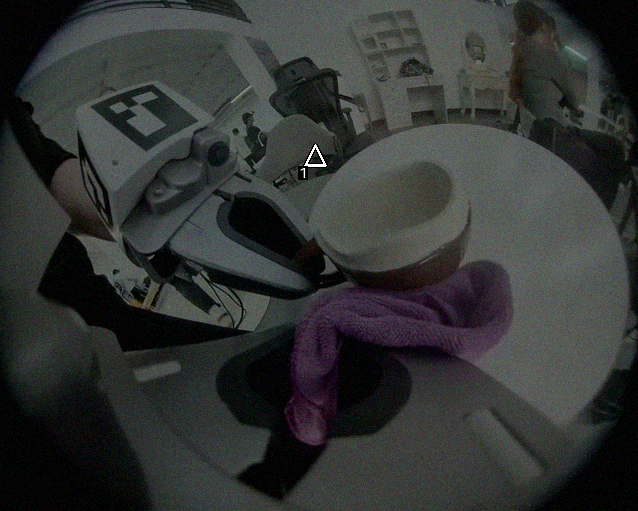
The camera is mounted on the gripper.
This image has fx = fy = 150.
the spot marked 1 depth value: 75.4 centimetres
